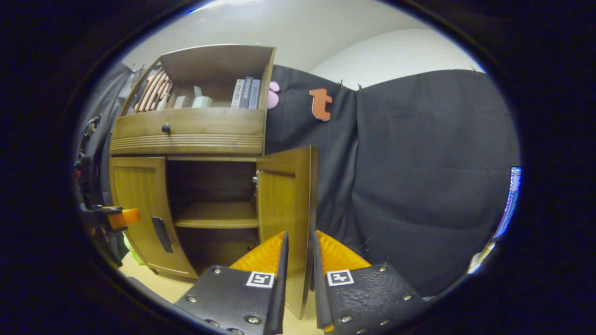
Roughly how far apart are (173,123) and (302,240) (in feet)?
1.299

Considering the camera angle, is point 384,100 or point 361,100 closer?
point 384,100

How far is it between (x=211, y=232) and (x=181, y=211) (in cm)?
26.5

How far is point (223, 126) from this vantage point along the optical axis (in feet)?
1.028

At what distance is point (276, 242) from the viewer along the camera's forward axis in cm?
11.7

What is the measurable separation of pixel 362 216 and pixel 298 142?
61.7 cm

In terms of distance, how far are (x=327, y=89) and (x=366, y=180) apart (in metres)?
0.792

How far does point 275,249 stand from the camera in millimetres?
105

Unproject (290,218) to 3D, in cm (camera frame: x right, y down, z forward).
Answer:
(-0.9, 6.4, 16.8)

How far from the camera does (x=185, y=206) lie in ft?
1.445

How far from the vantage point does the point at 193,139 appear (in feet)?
0.929

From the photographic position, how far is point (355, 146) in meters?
0.936

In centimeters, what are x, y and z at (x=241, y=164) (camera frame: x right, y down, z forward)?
(-24.6, -3.5, 62.2)

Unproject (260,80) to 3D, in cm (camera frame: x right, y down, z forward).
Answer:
(-17.8, -49.3, 58.1)

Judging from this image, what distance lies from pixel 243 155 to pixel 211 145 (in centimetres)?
8.3

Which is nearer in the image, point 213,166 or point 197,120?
point 197,120

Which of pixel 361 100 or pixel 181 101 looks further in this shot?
pixel 361 100

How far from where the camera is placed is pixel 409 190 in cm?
60.3

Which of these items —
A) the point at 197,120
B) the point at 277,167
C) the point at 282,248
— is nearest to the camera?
the point at 282,248

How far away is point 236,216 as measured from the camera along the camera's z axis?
417 mm

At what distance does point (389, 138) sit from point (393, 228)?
0.570 m

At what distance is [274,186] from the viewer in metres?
0.227

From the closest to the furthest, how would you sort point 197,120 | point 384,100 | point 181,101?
point 197,120, point 181,101, point 384,100
